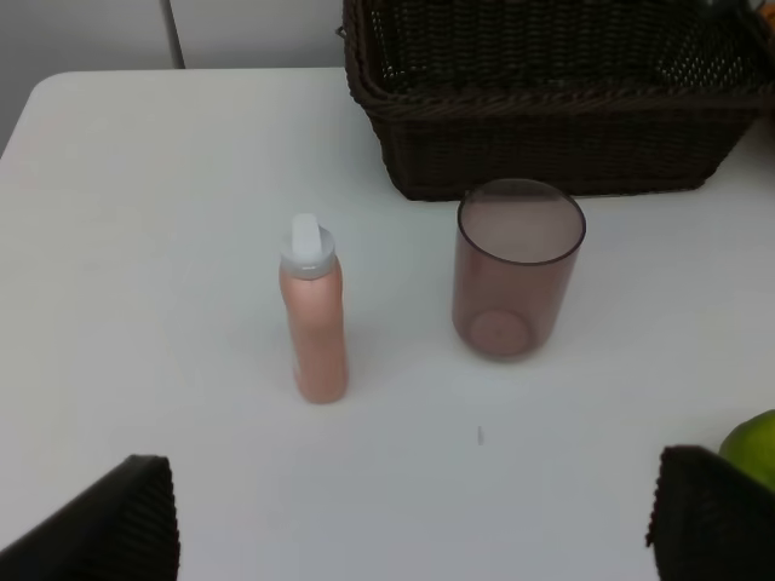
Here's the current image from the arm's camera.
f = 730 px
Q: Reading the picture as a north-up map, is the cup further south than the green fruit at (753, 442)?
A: No
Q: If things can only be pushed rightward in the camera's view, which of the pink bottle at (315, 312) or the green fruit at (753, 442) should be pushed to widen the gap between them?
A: The green fruit
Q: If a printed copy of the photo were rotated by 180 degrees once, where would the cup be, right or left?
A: Left
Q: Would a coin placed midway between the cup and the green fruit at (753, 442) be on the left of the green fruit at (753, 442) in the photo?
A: Yes
